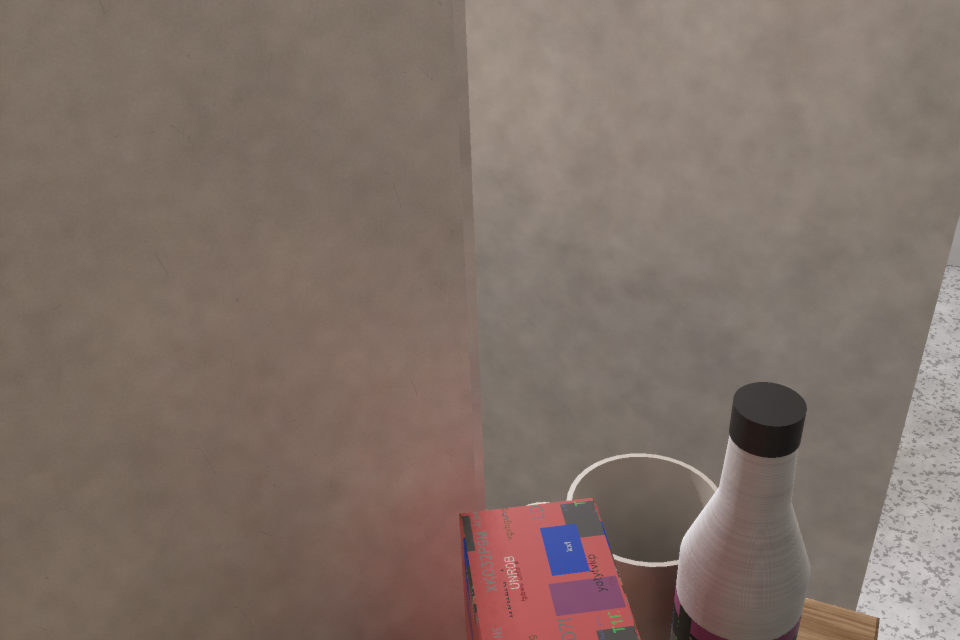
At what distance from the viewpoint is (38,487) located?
0.355m

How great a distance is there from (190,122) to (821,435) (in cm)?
73.2

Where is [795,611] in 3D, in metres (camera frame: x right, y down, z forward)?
(0.145, 0.134, 0.456)

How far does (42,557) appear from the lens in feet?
1.212

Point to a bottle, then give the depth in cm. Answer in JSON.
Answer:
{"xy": [748, 530], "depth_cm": 43.6}

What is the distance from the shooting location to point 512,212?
0.912m

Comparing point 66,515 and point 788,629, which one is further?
point 788,629

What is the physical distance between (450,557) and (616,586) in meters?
0.133

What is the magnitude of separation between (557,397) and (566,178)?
0.245 meters

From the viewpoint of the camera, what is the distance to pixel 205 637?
0.433 m

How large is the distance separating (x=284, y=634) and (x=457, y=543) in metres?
0.093

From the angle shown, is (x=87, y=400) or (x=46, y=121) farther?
(x=87, y=400)

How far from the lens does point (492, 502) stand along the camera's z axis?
1.129 meters

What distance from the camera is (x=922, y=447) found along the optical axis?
189.8 cm

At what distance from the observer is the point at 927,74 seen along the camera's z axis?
2.333 feet

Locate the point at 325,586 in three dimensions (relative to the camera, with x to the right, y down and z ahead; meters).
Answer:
(-0.071, 0.123, 0.458)

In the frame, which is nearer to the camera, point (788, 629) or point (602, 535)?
point (602, 535)

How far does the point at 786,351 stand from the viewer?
876mm
